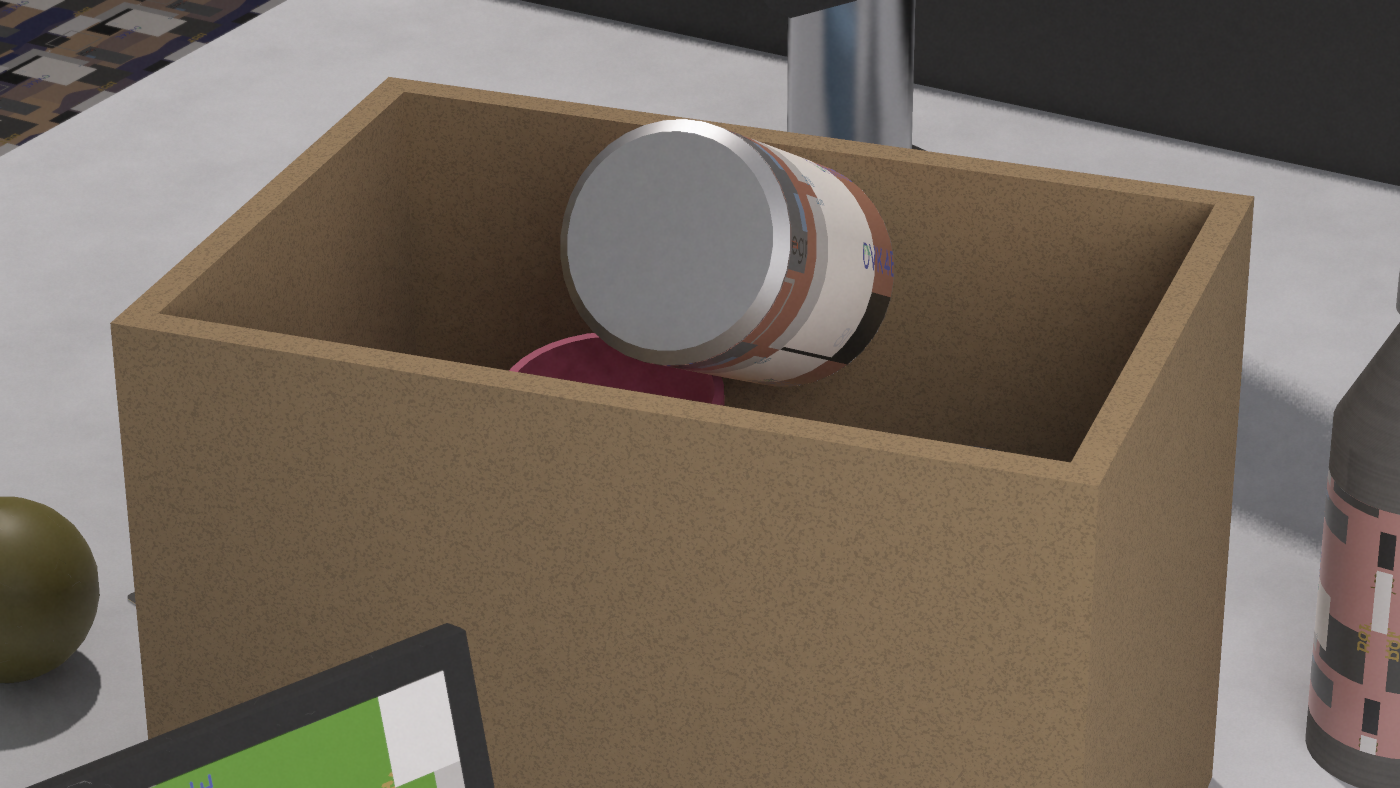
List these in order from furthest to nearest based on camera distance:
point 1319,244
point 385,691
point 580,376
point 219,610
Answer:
point 1319,244, point 580,376, point 219,610, point 385,691

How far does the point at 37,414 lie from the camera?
1.479m

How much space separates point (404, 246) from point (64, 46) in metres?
2.883

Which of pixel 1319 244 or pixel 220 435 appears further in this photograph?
pixel 1319 244

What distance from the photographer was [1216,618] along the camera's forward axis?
119.4 cm

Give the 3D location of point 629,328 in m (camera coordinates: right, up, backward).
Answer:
(-0.021, 0.020, -1.073)

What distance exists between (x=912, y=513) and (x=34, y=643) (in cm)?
40.3

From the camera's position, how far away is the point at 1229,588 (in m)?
1.350

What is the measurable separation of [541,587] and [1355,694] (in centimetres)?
32.0

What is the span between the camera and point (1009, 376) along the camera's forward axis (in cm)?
118.3

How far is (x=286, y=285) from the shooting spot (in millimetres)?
1149

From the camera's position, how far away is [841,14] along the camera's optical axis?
1.542m

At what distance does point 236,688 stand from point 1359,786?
392mm

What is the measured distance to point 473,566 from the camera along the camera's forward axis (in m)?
1.054

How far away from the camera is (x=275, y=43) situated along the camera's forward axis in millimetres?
1838

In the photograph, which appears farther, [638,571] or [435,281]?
[435,281]

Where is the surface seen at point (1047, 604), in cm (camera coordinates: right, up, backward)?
(9.6, -5.8, -99.1)

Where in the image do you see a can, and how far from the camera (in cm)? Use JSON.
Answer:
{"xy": [725, 256], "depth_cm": 106.3}
